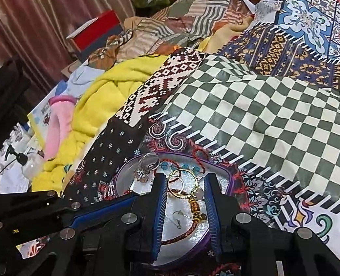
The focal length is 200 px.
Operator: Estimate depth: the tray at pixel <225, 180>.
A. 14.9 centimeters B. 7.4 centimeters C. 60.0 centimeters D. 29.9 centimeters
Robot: A
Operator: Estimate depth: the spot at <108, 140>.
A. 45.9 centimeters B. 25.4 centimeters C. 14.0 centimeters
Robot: B
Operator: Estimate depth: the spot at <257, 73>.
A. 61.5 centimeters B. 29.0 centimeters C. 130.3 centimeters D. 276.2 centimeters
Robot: B
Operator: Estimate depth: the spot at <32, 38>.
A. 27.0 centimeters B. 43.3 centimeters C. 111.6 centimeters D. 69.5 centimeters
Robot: C
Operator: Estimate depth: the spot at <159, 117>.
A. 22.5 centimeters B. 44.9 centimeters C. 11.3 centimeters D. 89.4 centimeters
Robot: A
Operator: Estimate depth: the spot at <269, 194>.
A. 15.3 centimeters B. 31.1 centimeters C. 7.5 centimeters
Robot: A
